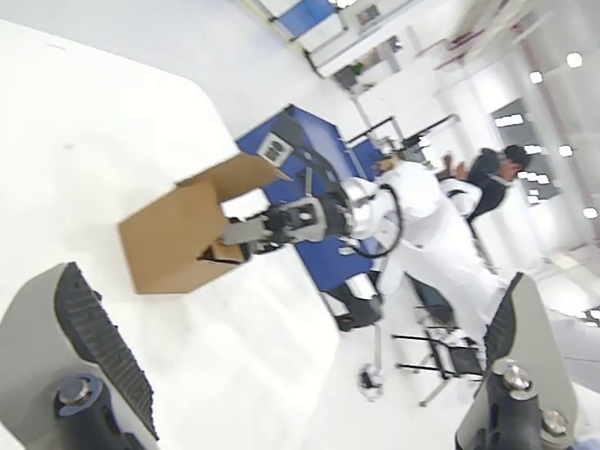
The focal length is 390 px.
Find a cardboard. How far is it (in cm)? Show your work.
Position in the image: (173, 249)
Edge pixels: (183, 181), (230, 270)
Apparent size = √((230 − 183)² + (270 − 181)²) = 101 px
Real size ≈ 10.4 cm
Distance from the camera = focal length × real size ÷ apparent size = 390 × 10.4 ÷ 101 = 40.2 cm
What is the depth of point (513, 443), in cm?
7.3
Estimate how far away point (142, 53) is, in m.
2.045
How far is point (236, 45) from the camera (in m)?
3.715
